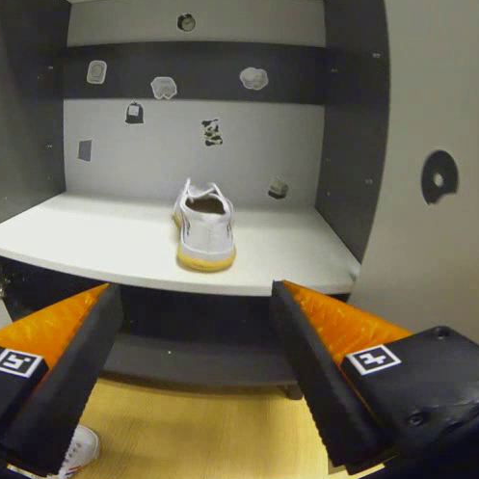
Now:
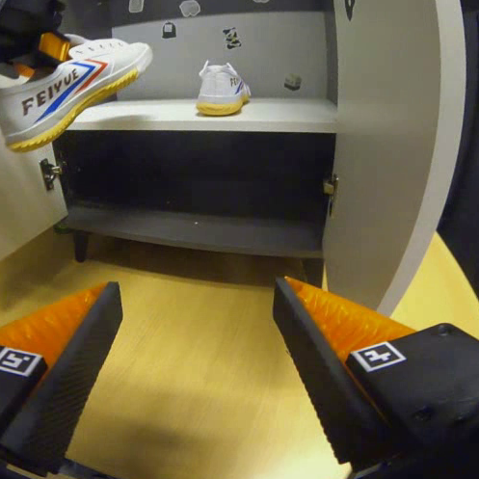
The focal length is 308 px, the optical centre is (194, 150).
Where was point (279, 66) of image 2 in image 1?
[265, 170]
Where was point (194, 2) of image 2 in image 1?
[170, 80]
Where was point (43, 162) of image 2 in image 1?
out of view
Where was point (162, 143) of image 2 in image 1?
hidden
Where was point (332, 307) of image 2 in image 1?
on the gripper
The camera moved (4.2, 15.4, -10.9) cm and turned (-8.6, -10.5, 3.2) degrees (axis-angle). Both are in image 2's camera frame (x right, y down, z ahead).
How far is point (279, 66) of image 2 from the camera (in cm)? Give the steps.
In image 1: (265, 170)
Lens distortion: too large to triangulate
Depth ~ 61.9 cm
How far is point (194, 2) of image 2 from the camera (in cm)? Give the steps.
In image 1: (170, 80)
Lens distortion: too large to triangulate
Depth ~ 62.3 cm
